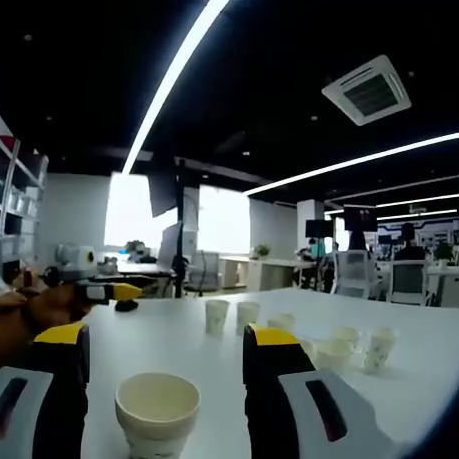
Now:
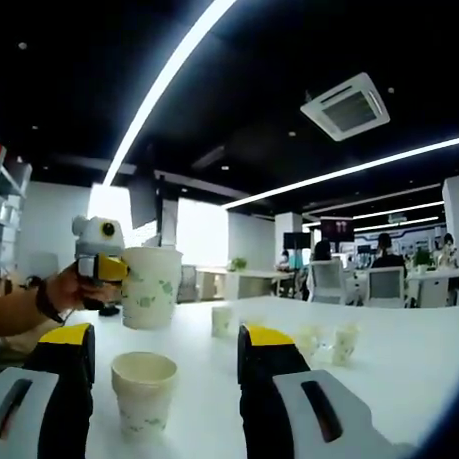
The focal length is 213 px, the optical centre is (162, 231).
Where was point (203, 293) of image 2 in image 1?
[225, 281]
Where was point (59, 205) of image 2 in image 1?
[78, 195]
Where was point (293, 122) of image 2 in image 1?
[314, 106]
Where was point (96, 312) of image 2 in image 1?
[111, 307]
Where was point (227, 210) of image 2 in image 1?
[249, 197]
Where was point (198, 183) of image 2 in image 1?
[219, 169]
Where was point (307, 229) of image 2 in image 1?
[329, 217]
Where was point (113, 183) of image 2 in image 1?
[132, 171]
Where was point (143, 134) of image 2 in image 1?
[161, 120]
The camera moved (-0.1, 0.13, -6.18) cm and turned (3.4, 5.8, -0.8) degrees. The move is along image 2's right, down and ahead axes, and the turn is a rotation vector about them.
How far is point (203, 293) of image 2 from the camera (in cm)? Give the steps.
Match in image 1: (225, 281)
Lens distortion: small
With the camera's turn undone = (225, 281) rotated by (-3.4, -5.8, 0.8) degrees = (202, 294)
Parallax in x = 202 - 203 = -1 px, too small to triangulate
Depth ~ 496.0 cm
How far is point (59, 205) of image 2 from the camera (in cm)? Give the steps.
Match in image 1: (78, 195)
Lens distortion: too large to triangulate
Depth ~ 481.4 cm
